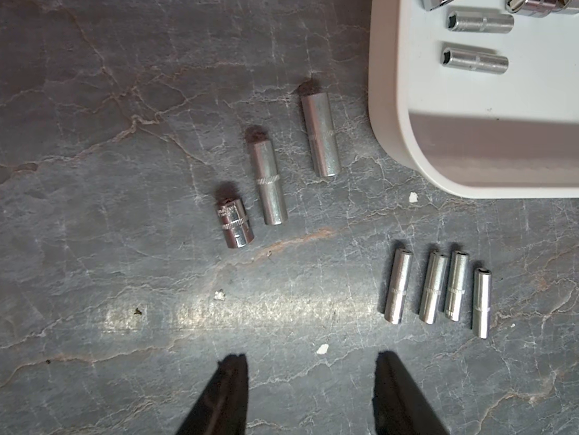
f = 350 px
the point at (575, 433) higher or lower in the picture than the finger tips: Lower.
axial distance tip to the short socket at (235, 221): 107 mm.
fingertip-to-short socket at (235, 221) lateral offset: 43 mm left.
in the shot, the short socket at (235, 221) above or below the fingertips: Above.
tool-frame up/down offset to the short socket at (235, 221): 29 mm down.
